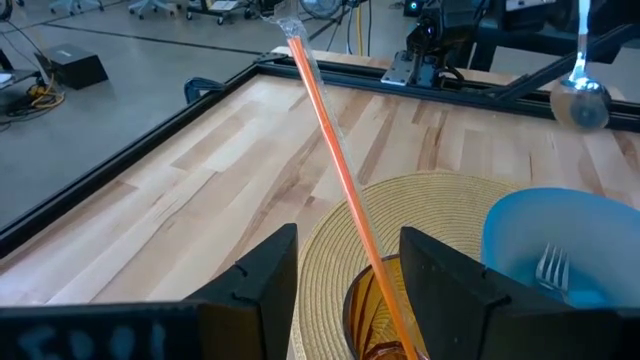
Query: How far is the spoon at x=579, y=92 from where the picture was taken? Give it in cm.
Result: about 28.2 centimetres
Query: Operator check: the spoon at x=579, y=92 left or right of TCP?
Result: right
